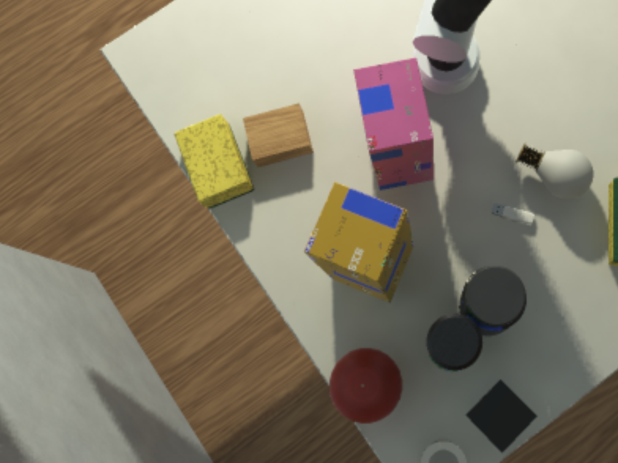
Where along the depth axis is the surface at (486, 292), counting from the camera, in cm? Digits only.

72.5

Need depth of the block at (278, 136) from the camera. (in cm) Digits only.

88.8

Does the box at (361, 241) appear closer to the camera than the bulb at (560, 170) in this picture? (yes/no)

yes

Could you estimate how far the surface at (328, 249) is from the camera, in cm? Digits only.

68.6

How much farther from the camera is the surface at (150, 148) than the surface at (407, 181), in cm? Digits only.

79.1

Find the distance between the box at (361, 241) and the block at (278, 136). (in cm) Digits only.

25.2

